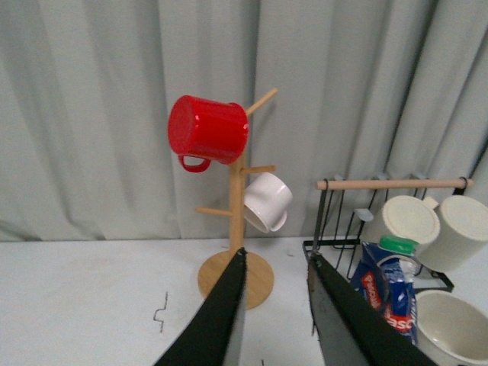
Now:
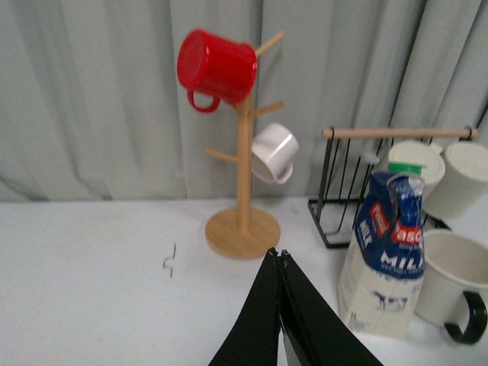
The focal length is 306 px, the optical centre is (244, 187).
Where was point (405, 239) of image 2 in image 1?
[396, 326]
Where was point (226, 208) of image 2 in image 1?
[219, 252]
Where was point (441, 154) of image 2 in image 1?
[435, 209]
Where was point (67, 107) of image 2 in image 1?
[59, 154]
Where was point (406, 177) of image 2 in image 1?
[397, 259]
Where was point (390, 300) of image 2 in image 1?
out of view
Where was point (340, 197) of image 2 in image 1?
[336, 238]
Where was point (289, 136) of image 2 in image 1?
[282, 186]
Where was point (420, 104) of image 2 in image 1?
[416, 151]
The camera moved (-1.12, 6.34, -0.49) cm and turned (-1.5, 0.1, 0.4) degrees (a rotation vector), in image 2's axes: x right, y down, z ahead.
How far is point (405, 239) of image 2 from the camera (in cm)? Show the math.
Same point in image 1: (396, 326)
Lens distortion: small
Without the rotation = (396, 326) rotated by (1.5, -0.1, -0.4) degrees = (395, 315)
Parallax in y = 315 − 239 = 76 px
Pixels from centre = 315 − 187 = 128 px
Depth = (focal length × move down − pixels from centre × move ahead) / parallax = (306 × 6.34 − 128 × (-0.49)) / 76 = (1940.04 − (-62.72)) / 76 = 2002.76 / 76 = 26.4 cm
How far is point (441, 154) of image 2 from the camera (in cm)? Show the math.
Same point in image 1: (435, 209)
Lens distortion: small
Without the rotation = (435, 209) rotated by (1.5, -0.1, -0.4) degrees = (434, 200)
Parallax in y = 200 − 154 = 46 px
Pixels from centre = 200 − 187 = 13 px
Depth = (focal length × move down − pixels from centre × move ahead) / parallax = (306 × 6.34 − 13 × (-0.49)) / 46 = (1940.04 − (-6.37)) / 46 = 1946.41 / 46 = 42.3 cm
